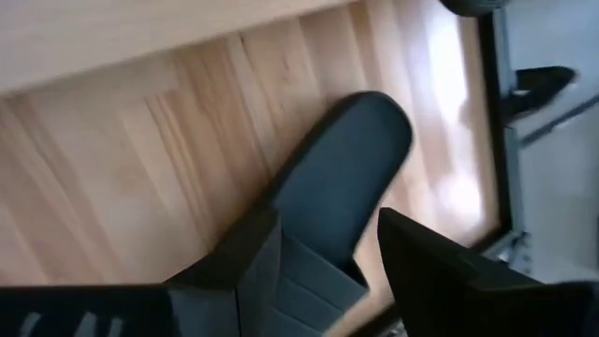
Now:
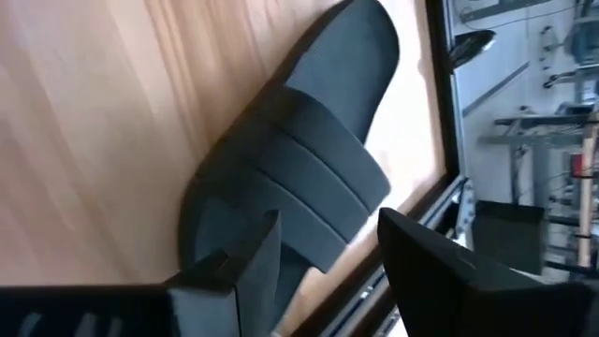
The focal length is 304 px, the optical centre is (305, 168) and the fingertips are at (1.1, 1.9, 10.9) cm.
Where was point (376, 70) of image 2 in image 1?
[386, 155]
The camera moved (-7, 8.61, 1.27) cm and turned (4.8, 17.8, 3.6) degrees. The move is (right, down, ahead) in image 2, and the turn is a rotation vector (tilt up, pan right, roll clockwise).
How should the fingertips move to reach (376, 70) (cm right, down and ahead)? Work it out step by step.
Same point in image 1: (386, 155)
Lens distortion: small
Without the rotation = (386, 155) rotated by (-4.8, -17.8, -3.6) degrees = (290, 179)
Shift in y = 179 - 70 = 109 px
Pixels from centre = 179 - 168 = 11 px
Depth = (focal length × move down - pixels from centre × move ahead) / shift = (304 × 8.61 - 11 × 1.27) / 109 = (2617.44 - 13.97) / 109 = 2603.47 / 109 = 23.9 cm
Right of the camera = (x - centre x) × depth / focal length = (376 - 305) × 23.9 / 304 = 5.6 cm
Down from the camera = (y - centre y) × depth / focal length = (70 - 168) × 23.9 / 304 = -7.7 cm
From the fingertips = (right, down, depth) - fingertips = (5.6, -7.7, 23.9) - (1.1, 1.9, 10.9) = (4.5, -9.6, 13.0) cm
Is that point where the fingertips would close? no
